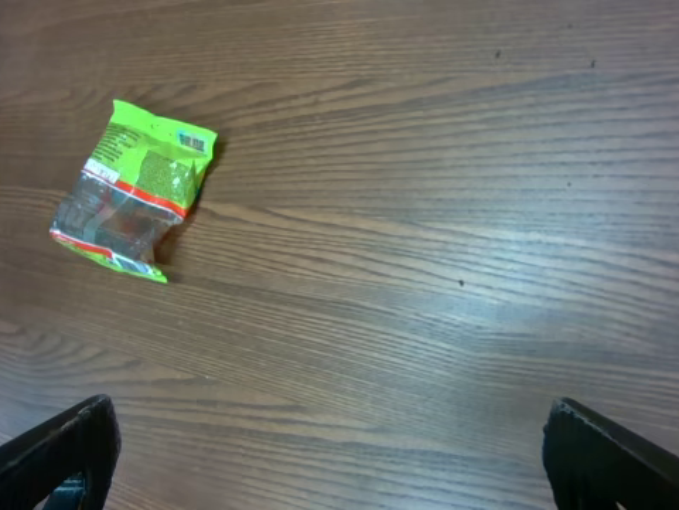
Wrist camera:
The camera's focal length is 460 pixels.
[request] dist point column 504, row 157 to point column 53, row 425?
A) 151 mm
B) 100 mm
C) 227 mm
D) 341 mm
[reply] D)
[request] So how far away from us is point column 86, row 148 in this picture?
A) 1086 mm
B) 240 mm
C) 511 mm
[reply] C)
[request] With point column 590, row 455 as zero, what's the depth of point column 193, row 119?
A) 832 mm
B) 1811 mm
C) 382 mm
[reply] C)
[request] Is point column 53, row 425 more distant from the camera than 34 mm?
A) Yes
B) No
[reply] A)
